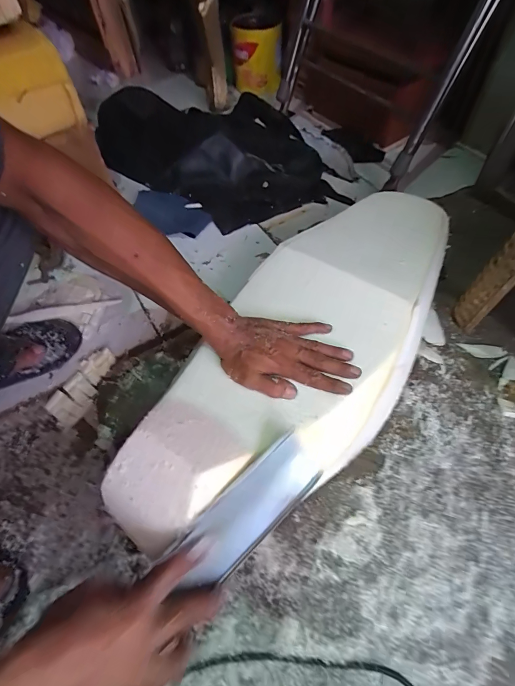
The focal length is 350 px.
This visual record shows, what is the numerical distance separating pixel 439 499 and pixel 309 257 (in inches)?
15.34

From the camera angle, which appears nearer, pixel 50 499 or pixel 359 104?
pixel 50 499

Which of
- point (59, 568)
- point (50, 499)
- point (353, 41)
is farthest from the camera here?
point (353, 41)

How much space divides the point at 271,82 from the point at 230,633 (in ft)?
4.04

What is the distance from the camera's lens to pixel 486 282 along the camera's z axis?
0.53 metres

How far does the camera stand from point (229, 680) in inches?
14.40

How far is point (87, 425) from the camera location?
542 mm

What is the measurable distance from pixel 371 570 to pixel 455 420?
0.798 feet

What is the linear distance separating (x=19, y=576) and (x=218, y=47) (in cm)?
109.2

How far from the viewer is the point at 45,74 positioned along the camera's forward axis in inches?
23.26

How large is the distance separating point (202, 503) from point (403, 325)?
341 millimetres

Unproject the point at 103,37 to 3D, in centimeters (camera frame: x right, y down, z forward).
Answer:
(-45.2, -89.6, 102.5)

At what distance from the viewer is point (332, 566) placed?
42.0 centimetres

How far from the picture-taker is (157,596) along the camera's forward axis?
0.28m

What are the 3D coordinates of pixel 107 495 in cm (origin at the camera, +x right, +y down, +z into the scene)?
(-15.9, 16.1, 36.9)

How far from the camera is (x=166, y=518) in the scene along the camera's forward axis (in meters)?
0.33

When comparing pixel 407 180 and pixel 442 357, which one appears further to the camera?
pixel 407 180

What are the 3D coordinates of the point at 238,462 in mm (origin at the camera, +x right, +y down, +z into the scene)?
(-19, 119, 348)

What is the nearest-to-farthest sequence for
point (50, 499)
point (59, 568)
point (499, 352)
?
point (59, 568)
point (50, 499)
point (499, 352)

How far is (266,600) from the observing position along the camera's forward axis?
0.41m

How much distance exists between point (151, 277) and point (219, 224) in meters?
0.42

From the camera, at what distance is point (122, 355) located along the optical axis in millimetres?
593

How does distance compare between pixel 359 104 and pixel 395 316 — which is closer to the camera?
pixel 395 316
